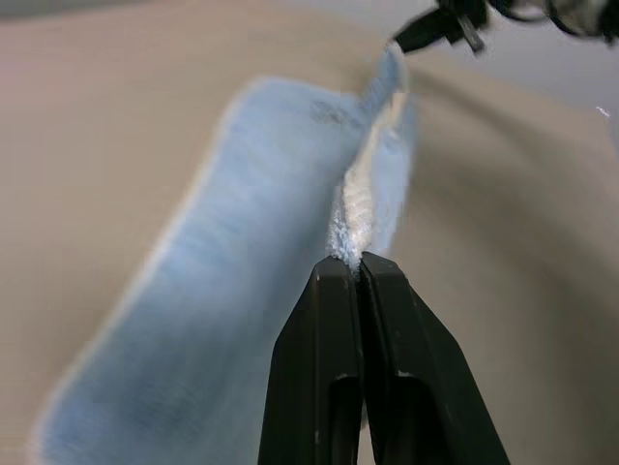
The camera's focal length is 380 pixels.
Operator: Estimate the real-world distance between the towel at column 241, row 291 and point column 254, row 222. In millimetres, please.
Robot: 62 mm
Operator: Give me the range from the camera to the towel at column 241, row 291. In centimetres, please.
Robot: 23.8 cm
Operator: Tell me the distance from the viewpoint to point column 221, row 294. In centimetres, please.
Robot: 23.3 cm
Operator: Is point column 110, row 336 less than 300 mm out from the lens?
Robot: yes
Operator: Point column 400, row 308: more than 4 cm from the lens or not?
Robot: yes
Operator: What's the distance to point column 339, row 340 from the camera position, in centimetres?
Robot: 6.3 cm
